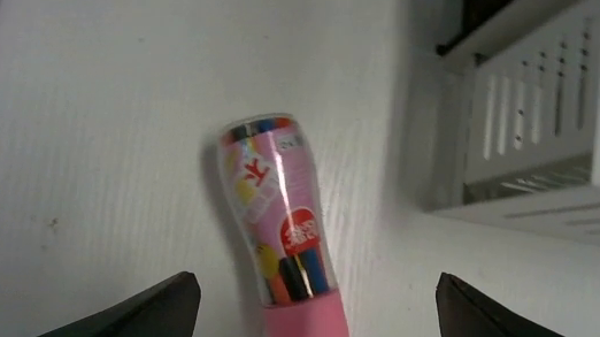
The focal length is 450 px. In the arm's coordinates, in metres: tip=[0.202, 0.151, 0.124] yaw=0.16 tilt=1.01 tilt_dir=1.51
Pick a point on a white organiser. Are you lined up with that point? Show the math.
White organiser: at (570, 136)
Where the gripper would land if it went straight down: (269, 281)
Offset right in the image: about 0.108 m
Offset up in the image: about 0.062 m
Image right, in the arm's axes = (cos(yaw), sin(yaw)) = (cos(0.16), sin(0.16)) = (0.987, 0.159)
Image up, in the arm's axes = (-sin(yaw), cos(yaw)) = (-0.159, 0.987)
Move = offset right * image right + offset up * image up = 0.108 * (0.987, 0.159) + 0.062 * (-0.159, 0.987) = (0.097, 0.078) m
Target = tip + move = (0.202, 0.151) + (0.097, 0.078) = (0.299, 0.229) m
Distance to move = sqrt(0.097^2 + 0.078^2) = 0.124 m
Lined up (within 0.02 m)? 0.124 >= 0.02, so no
